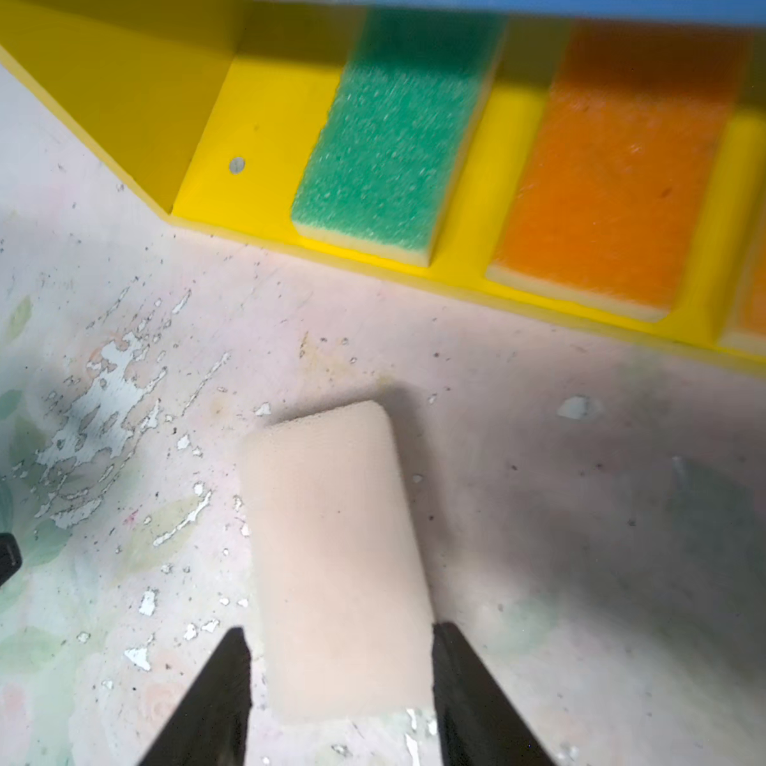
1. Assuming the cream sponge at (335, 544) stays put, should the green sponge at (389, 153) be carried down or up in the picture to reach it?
Down
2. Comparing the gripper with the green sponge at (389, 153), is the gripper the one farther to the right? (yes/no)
No
